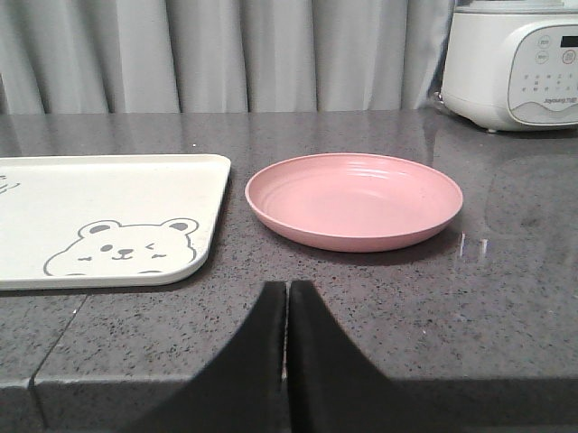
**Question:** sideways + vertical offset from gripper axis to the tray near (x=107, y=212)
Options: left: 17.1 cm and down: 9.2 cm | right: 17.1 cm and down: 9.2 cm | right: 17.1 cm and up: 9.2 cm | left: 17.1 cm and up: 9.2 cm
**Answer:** left: 17.1 cm and down: 9.2 cm

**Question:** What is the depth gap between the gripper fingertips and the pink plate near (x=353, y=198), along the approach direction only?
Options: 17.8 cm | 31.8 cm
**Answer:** 31.8 cm

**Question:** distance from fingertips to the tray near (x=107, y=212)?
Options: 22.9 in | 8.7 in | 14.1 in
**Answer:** 14.1 in

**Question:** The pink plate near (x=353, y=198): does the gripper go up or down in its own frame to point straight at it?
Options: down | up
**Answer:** down

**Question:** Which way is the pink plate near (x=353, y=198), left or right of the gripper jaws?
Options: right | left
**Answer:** right

